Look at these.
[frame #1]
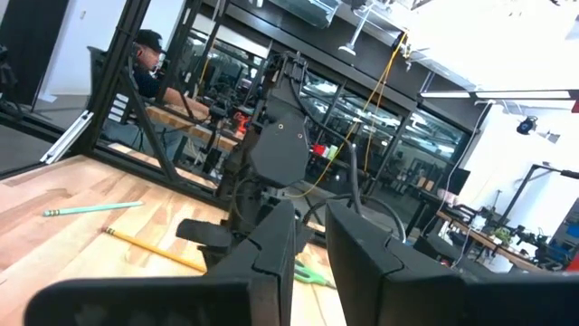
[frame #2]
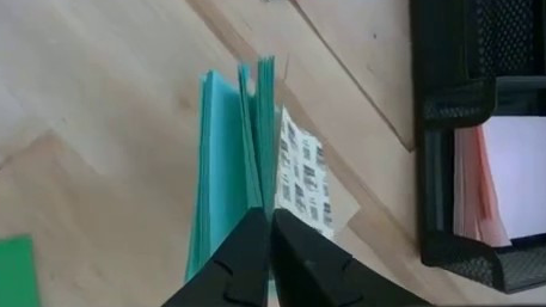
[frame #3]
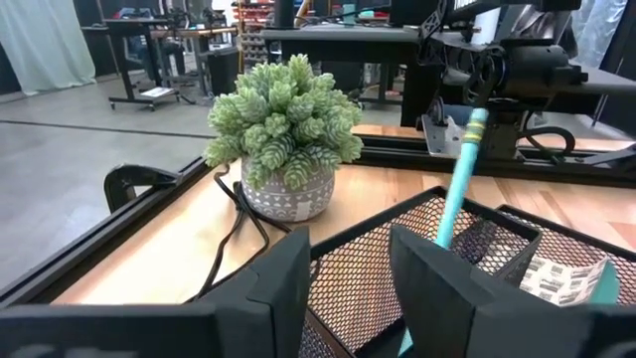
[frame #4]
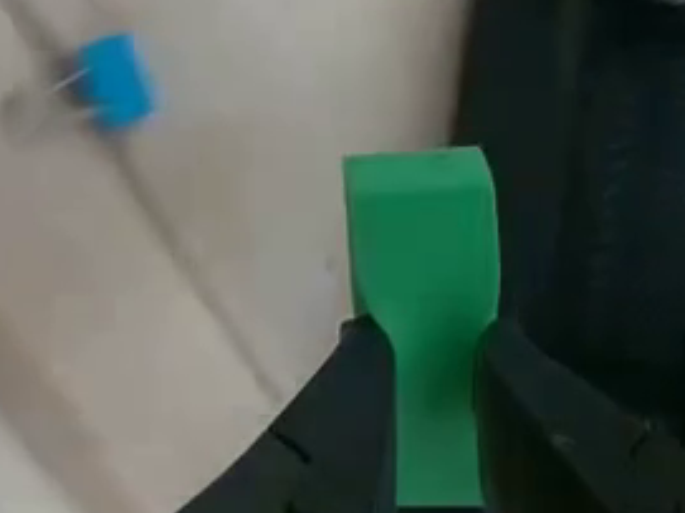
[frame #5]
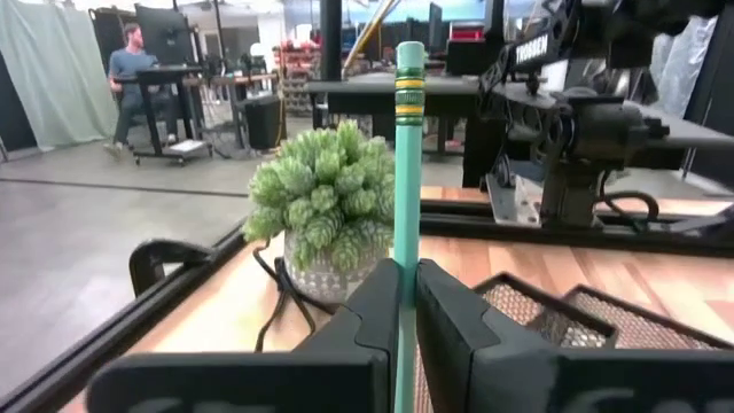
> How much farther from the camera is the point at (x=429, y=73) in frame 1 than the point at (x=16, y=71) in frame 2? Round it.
4.3 meters
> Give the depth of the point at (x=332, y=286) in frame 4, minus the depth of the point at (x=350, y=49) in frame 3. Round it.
-0.5 meters
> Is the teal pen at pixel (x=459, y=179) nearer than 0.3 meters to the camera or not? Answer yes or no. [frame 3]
yes
